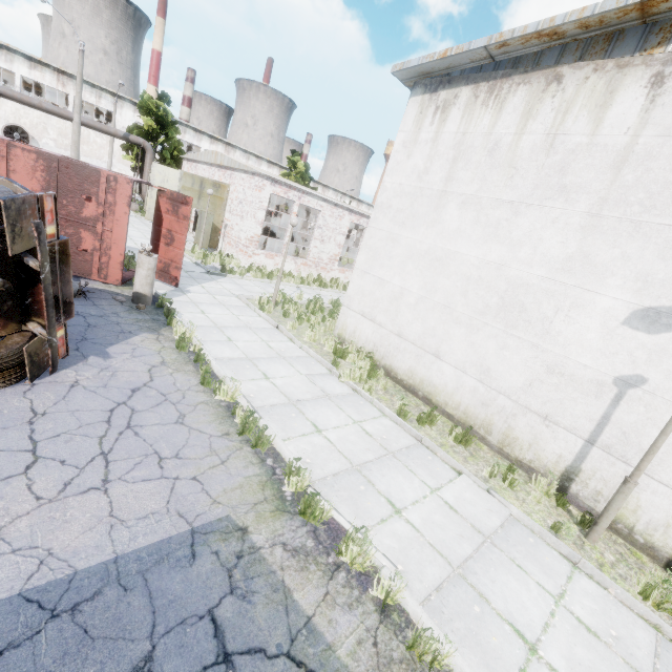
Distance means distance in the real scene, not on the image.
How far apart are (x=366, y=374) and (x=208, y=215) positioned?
15.4m

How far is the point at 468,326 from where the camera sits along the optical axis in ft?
26.9

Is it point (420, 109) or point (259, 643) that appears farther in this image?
point (420, 109)

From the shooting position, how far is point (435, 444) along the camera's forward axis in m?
6.92

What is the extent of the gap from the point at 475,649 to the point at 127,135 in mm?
32364

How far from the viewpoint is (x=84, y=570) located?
10.3 feet

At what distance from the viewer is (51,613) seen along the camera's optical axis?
2.78m

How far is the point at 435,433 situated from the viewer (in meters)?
7.68

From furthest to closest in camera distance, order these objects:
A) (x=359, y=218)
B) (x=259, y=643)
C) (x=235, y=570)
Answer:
1. (x=359, y=218)
2. (x=235, y=570)
3. (x=259, y=643)

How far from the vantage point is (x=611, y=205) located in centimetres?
627

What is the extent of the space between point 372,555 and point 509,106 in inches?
365

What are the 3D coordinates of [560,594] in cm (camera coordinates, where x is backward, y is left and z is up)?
(-452, -302, -348)

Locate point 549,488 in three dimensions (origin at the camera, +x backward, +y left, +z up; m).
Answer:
(-6.55, -4.17, -2.98)

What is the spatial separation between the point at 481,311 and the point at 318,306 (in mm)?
8381

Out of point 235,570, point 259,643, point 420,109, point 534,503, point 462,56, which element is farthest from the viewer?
point 420,109

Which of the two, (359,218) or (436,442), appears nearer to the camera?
(436,442)

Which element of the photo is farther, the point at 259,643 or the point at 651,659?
the point at 651,659

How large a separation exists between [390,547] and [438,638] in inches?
43.2

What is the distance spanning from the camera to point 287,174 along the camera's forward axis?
35.8 m

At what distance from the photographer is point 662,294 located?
18.9ft

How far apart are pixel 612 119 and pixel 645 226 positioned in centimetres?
216

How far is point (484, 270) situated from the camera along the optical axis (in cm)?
795

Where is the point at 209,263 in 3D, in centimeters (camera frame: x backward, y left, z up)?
(-1680, 633, 365)
